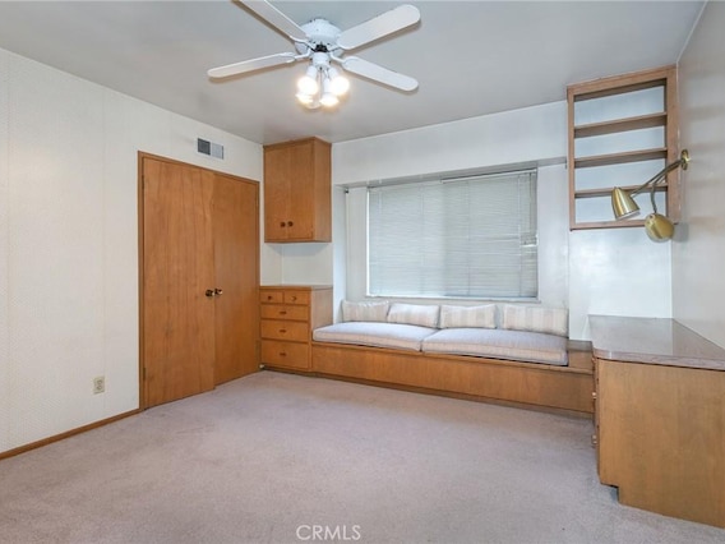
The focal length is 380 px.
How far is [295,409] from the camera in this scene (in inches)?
125

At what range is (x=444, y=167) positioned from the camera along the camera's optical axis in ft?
12.1

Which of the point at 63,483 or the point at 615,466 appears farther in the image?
the point at 63,483

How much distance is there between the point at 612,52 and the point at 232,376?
420 centimetres

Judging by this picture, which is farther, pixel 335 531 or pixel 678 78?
pixel 678 78

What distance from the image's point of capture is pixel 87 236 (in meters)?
2.91

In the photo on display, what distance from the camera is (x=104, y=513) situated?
1.85 m

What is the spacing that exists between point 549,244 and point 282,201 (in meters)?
2.81

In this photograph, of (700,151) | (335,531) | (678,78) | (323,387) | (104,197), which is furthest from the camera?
(323,387)

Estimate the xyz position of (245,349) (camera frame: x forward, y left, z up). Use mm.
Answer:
(4215, 1258, -835)

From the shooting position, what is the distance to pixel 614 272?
9.59 feet

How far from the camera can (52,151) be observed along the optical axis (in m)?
2.71

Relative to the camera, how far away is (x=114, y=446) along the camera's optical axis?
8.46 feet

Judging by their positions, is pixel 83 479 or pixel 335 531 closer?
pixel 335 531

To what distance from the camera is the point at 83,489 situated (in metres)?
2.06

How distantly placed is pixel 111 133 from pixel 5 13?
97 centimetres

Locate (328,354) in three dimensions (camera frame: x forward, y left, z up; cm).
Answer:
(398, 34, -85)

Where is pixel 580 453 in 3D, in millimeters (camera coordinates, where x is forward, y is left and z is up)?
(2297, -1331, -1109)

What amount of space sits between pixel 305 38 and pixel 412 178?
2.29 metres

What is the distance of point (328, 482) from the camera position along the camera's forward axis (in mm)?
2054

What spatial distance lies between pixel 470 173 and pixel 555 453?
256cm

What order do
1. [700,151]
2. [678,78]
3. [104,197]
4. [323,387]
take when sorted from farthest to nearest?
1. [323,387]
2. [104,197]
3. [678,78]
4. [700,151]

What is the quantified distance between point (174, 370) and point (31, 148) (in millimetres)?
1957
